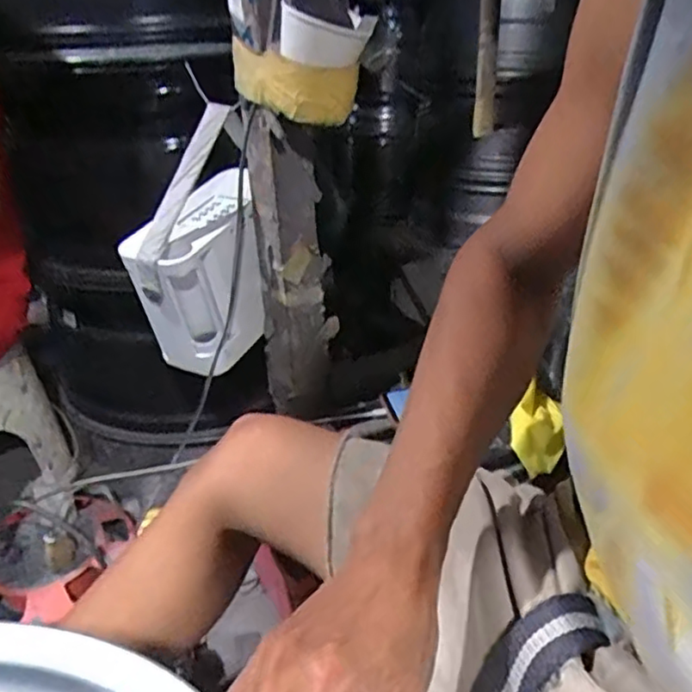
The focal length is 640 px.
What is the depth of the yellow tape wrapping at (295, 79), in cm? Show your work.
Edge pixels: (233, 72), (354, 99)
Real span: about 12.0 cm
Apparent span = sqrt((354 - 233)^2 + (99 - 72)^2) = 124 px
Distance from the camera = focal length * real span / apparent span = 640 * 12.0 / 124 = 61.9 cm
